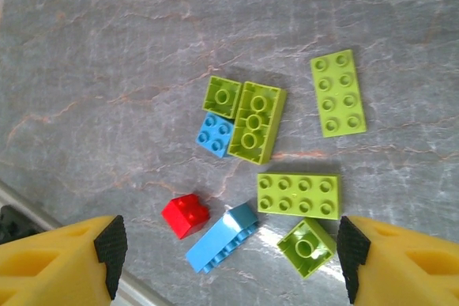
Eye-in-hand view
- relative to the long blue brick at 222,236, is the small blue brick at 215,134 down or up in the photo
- Up.
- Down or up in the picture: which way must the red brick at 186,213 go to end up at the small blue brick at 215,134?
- Up.
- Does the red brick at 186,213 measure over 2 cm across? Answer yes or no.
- Yes.
